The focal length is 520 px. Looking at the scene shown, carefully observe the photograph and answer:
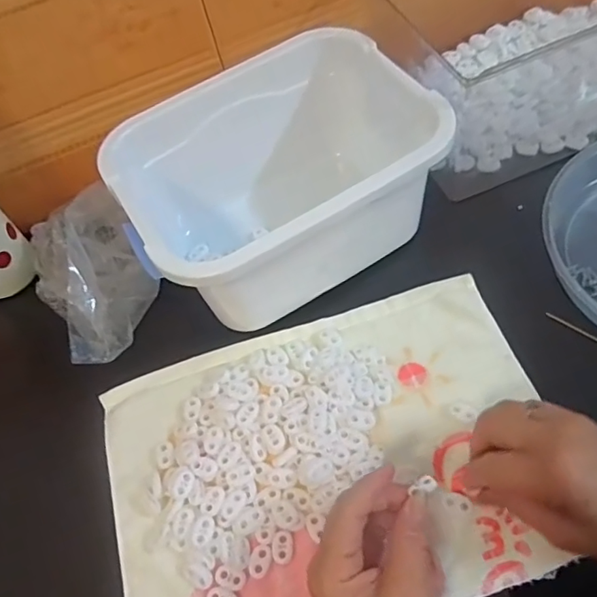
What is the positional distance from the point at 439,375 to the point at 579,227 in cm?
19.1

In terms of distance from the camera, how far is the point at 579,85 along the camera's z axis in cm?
54.1

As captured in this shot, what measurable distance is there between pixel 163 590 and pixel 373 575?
0.160m

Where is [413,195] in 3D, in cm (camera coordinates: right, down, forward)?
(10.8, -9.2, 48.4)

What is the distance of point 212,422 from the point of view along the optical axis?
416mm

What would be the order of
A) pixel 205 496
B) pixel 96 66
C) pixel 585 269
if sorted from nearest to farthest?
pixel 205 496 → pixel 585 269 → pixel 96 66

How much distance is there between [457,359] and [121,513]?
291 millimetres

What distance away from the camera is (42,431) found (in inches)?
19.97

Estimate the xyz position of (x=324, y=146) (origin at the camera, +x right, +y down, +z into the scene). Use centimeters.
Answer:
(2.8, -15.1, 54.9)

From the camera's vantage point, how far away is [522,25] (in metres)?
0.584

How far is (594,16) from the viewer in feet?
1.924

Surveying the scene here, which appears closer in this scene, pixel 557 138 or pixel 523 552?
pixel 523 552

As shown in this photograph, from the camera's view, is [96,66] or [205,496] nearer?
[205,496]

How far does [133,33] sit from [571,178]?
0.406m

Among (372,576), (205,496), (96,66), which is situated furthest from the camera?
(96,66)

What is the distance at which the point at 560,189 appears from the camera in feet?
1.486

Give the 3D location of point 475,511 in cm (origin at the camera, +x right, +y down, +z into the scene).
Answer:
(12.5, 15.0, 34.2)

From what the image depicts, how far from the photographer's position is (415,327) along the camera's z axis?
43.6 cm

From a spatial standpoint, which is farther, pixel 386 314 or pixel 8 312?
pixel 8 312

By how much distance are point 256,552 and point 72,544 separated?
229mm

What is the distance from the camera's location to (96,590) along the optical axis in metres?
0.475

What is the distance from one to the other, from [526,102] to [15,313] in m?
0.573

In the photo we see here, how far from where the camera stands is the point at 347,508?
0.300 meters
